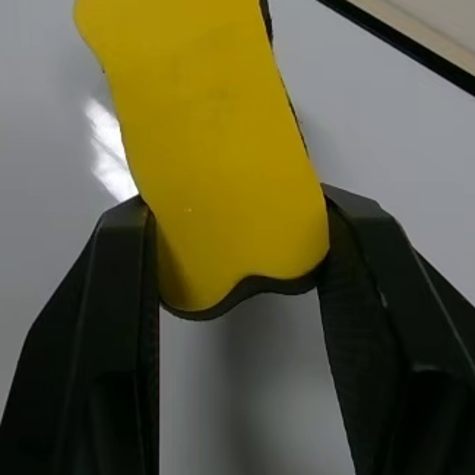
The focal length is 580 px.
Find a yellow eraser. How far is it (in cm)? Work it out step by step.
Position in the image: (173, 28)
Edges: (126, 151), (288, 101)
Span in the image = √((288 - 126)² + (151 - 101)²) = 170 px
Real span ≈ 2.9 cm
Depth = focal length · real span / span in the image = 580 · 2.9 / 170 = 9.9 cm
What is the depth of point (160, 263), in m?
0.090
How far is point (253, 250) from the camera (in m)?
0.088
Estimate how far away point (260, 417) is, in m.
0.111
